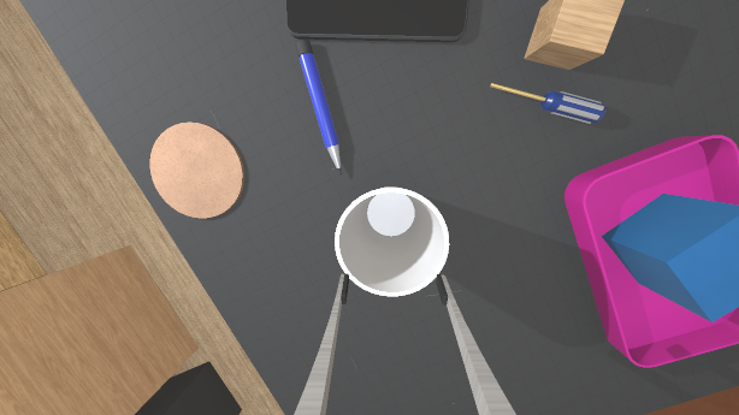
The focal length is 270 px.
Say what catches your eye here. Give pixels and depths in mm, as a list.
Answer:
- screwdriver [565,105]: 219 mm
- marker [319,100]: 237 mm
- tray [624,196]: 243 mm
- coaster [196,170]: 267 mm
- cup [391,242]: 252 mm
- cube [574,27]: 188 mm

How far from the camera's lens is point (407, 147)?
0.25 meters

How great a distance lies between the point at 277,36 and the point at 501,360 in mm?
384

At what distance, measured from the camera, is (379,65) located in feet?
0.78

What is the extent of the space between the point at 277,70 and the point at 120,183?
4.889ft

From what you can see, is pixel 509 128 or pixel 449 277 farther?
pixel 449 277

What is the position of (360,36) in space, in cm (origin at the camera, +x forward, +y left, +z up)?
(22.9, 0.7, 14.3)

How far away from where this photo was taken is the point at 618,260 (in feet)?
0.83

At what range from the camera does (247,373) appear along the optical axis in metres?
1.45

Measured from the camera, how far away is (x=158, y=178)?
271 mm

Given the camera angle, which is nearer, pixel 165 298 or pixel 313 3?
pixel 313 3

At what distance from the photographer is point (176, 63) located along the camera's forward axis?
0.826ft

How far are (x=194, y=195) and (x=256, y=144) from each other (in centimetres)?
8.2

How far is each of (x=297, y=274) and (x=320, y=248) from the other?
0.04 m

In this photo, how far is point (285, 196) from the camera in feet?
0.88

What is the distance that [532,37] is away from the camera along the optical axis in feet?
0.73

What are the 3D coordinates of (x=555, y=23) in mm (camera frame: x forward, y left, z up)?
(190, -130, 129)

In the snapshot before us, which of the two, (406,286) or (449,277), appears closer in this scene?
(406,286)
